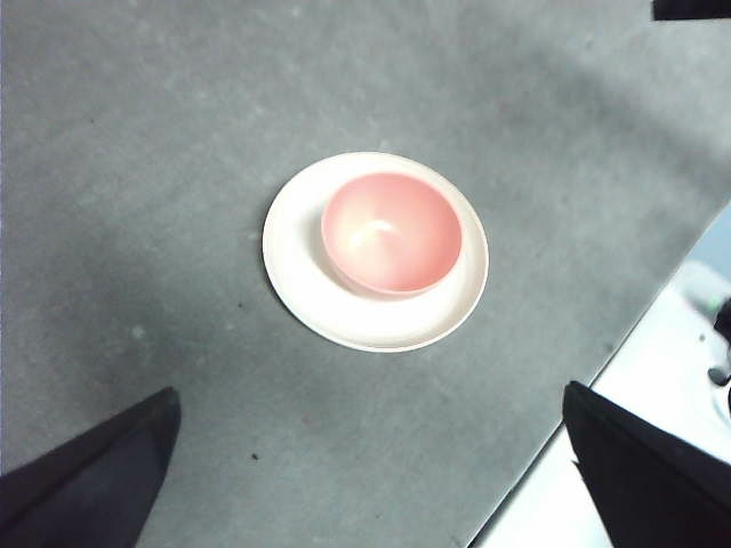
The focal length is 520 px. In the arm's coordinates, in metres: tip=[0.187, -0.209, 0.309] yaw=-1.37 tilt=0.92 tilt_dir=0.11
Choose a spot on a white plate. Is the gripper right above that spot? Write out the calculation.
White plate: at (361, 322)
Spot straight below the gripper: (327, 530)
Error right in the picture ≈ 0.021 m
Error up in the picture ≈ 0.157 m
Picture right, in the arm's axes = (cos(yaw), sin(yaw)) = (cos(-1.37), sin(-1.37)) = (0.199, -0.980)
Picture up, in the arm's axes = (-sin(yaw), cos(yaw)) = (0.980, 0.199)
Move = error right × picture right + error up × picture up = 0.021 × (0.199, -0.980) + 0.157 × (0.980, 0.199) = (0.158, 0.011) m
Target = tip + move = (0.187, -0.209) + (0.158, 0.011) = (0.345, -0.198) m
Distance to move = √(0.158² + 0.011²) = 0.158 m
Lined up (within 0.02 m)? 0.158 ≥ 0.02, so no
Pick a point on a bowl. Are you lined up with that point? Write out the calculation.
Bowl: at (392, 231)
Spot straight below the gripper: (327, 530)
Error right in the picture ≈ 0.049 m
Error up in the picture ≈ 0.255 m
Picture right, in the arm's axes = (cos(yaw), sin(yaw)) = (cos(-1.37), sin(-1.37)) = (0.199, -0.980)
Picture up, in the arm's axes = (-sin(yaw), cos(yaw)) = (0.980, 0.199)
Move = error right × picture right + error up × picture up = 0.049 × (0.199, -0.980) + 0.255 × (0.980, 0.199) = (0.260, 0.003) m
Target = tip + move = (0.187, -0.209) + (0.260, 0.003) = (0.447, -0.206) m
Distance to move = √(0.260² + 0.003²) = 0.260 m
Lined up (within 0.02 m)? 0.260 ≥ 0.02, so no
